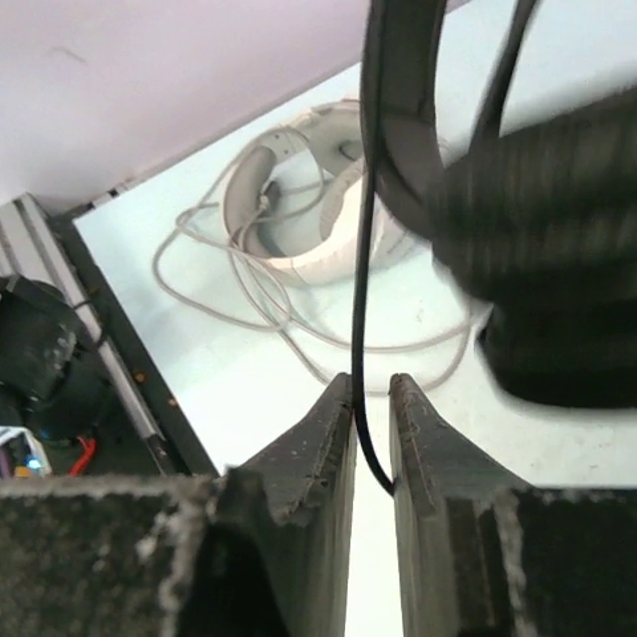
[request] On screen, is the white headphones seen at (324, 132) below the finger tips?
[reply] no
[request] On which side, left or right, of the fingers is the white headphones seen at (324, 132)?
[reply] left
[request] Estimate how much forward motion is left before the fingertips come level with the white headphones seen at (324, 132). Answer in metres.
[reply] 0.383
